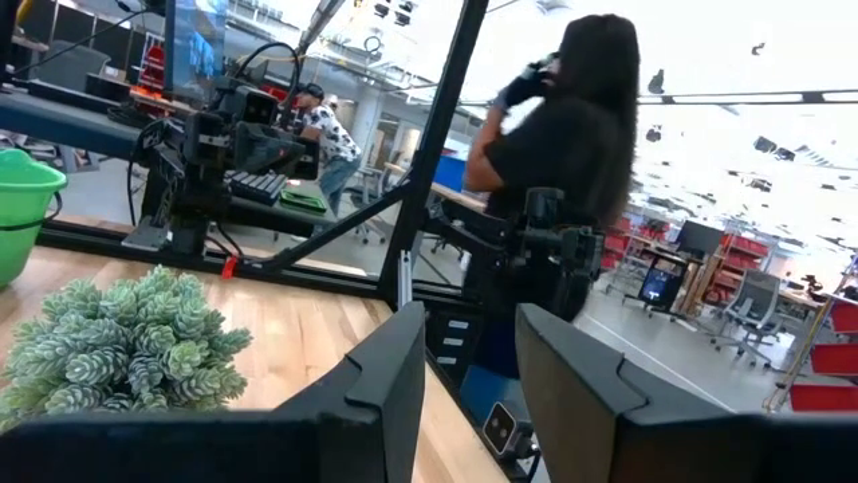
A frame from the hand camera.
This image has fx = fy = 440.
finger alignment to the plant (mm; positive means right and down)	(-209, +92)
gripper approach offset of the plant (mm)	141
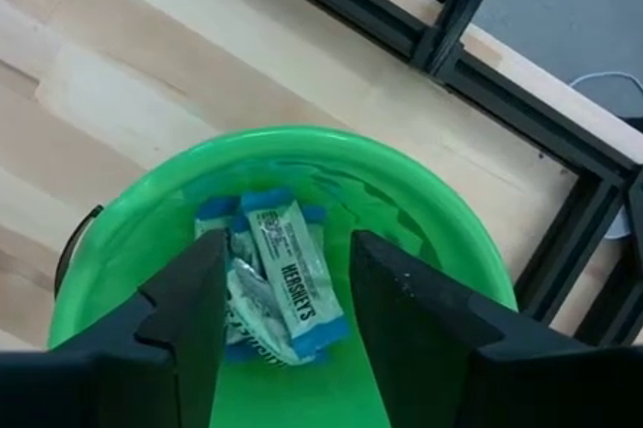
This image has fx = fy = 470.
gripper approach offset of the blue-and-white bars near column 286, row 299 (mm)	119
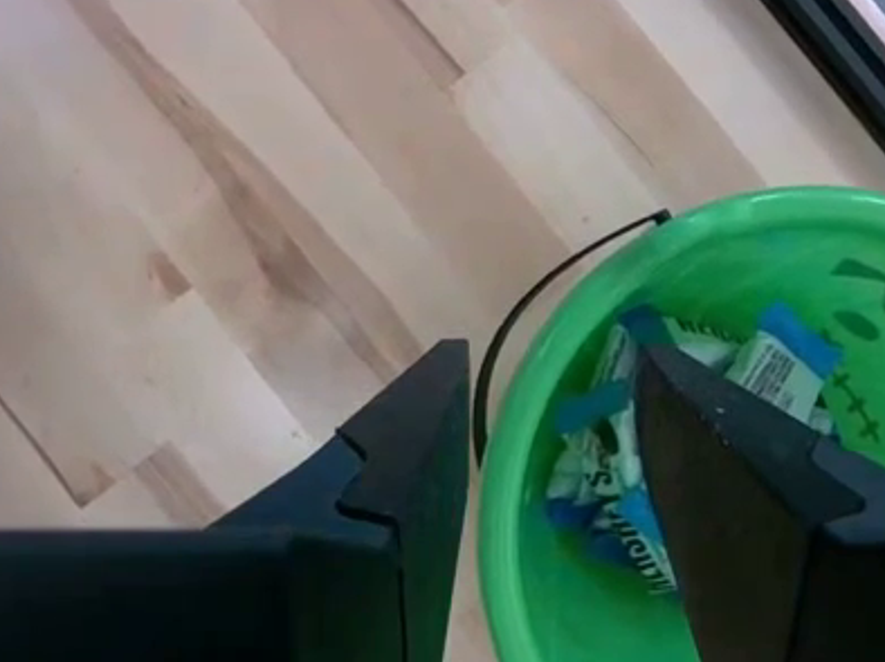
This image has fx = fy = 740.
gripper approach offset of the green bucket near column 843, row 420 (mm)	138
